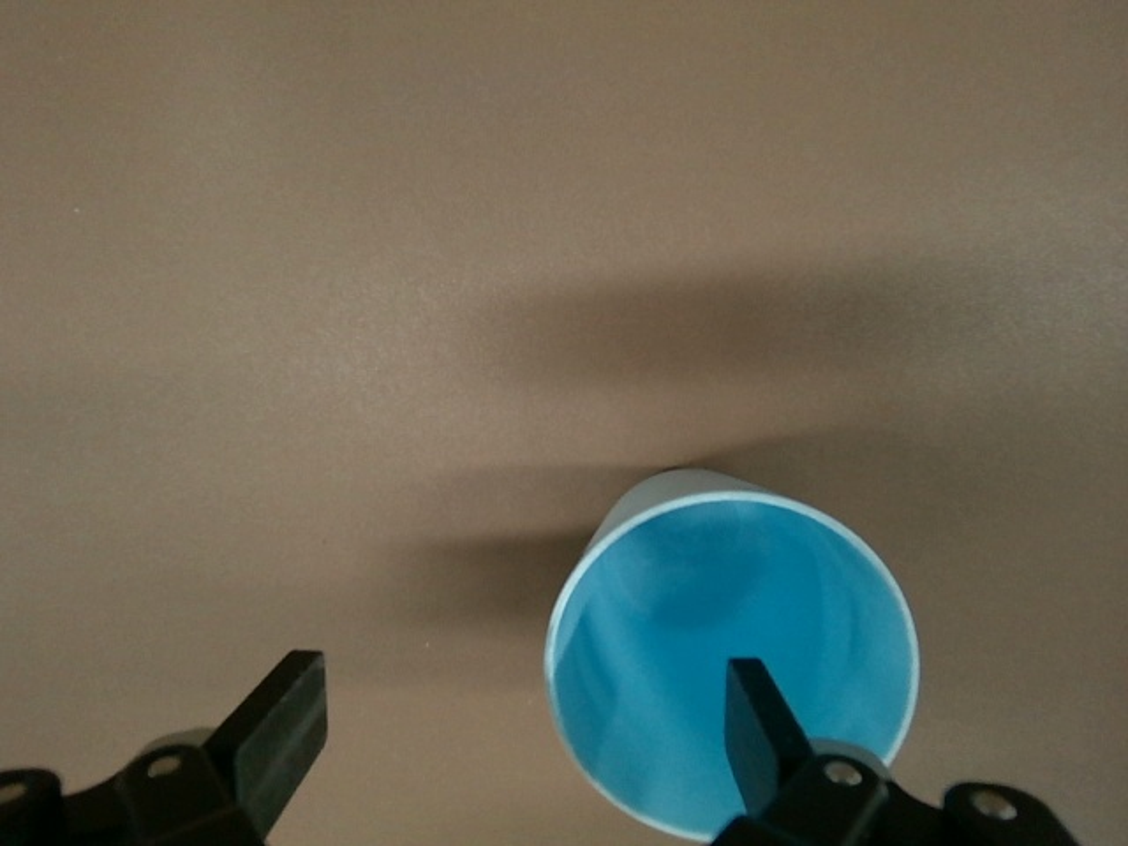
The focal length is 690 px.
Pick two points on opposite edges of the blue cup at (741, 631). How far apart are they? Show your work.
Actual size ~ 7.8 cm
Opposite edges: (553, 712), (887, 569)
Size in pixels = sqrt((887 - 553)**2 + (712 - 569)**2) = 363 px
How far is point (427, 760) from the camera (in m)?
0.232
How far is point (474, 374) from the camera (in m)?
0.216
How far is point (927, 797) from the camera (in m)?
0.224
